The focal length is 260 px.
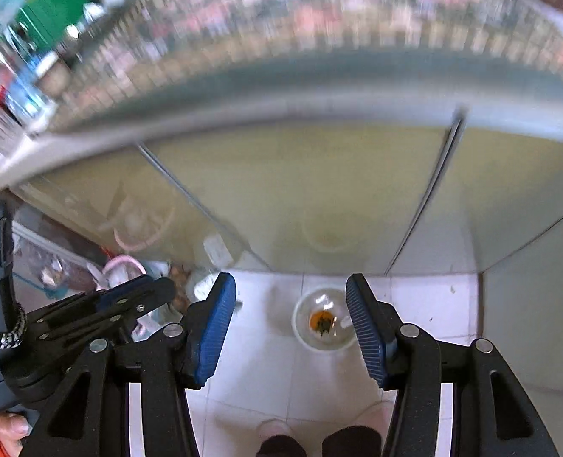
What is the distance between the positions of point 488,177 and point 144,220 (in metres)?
0.596

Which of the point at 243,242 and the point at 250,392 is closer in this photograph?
the point at 243,242

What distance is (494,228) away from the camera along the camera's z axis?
1.085ft

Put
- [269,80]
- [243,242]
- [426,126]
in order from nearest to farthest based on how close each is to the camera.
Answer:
[269,80] → [426,126] → [243,242]

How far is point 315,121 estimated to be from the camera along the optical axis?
19.1cm

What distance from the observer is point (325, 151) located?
0.229 meters

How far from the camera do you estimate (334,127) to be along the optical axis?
198 mm

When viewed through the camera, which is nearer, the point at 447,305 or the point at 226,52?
the point at 226,52

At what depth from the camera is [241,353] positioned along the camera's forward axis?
79.9cm

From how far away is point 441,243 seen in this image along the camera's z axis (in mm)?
429

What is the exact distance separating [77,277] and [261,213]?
0.970m

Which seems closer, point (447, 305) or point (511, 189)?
point (511, 189)

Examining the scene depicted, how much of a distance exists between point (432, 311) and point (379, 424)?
15.89 inches

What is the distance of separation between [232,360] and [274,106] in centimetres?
84.3

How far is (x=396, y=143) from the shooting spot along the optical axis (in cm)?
20.3

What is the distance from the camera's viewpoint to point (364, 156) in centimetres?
22.8

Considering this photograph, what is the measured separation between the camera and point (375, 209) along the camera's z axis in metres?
0.330

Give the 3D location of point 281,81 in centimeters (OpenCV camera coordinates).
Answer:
(0.0, -8.8, 13.8)

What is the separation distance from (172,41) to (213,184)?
7.11 inches

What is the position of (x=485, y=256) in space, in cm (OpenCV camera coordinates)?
(49.1, 7.4, 48.4)

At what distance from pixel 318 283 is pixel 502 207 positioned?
624 mm

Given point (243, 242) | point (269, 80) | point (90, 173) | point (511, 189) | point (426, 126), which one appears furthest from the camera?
point (243, 242)

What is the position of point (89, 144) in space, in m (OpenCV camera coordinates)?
(-0.211, -0.088, 0.217)
